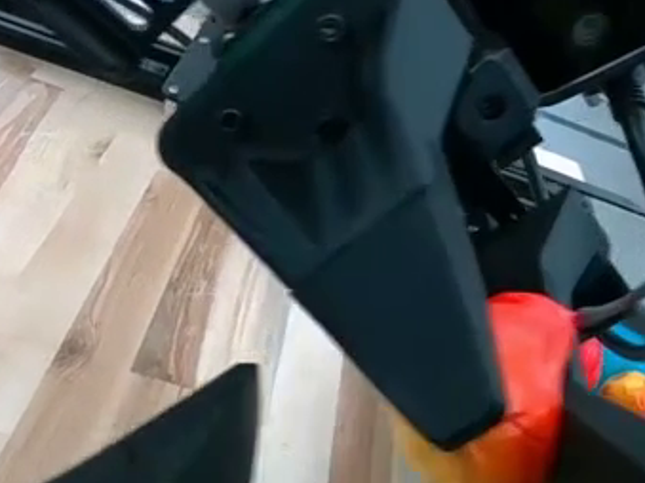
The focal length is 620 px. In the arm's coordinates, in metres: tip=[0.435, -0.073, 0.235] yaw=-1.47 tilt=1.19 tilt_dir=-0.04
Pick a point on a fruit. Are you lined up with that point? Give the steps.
Fruit: at (510, 405)
Spot straight below the gripper: (389, 390)
Gap right in the picture ≈ 0.010 m
Gap up in the picture ≈ -0.014 m
Picture right, in the arm's axes = (cos(yaw), sin(yaw)) = (cos(-1.47), sin(-1.47)) = (0.101, -0.995)
Picture up, in the arm's axes = (-sin(yaw), cos(yaw)) = (0.995, 0.101)
Move = gap right × picture right + gap up × picture up = 0.010 × (0.101, -0.995) + (-0.014) × (0.995, 0.101) = (-0.013, -0.011) m
Goal = tip + move = (0.435, -0.073) + (-0.013, -0.011) = (0.422, -0.084) m
Distance to move = √((-0.013)² + (-0.011)²) = 0.017 m
Lined up (within 0.02 m)? 0.017 < 0.02, so yes
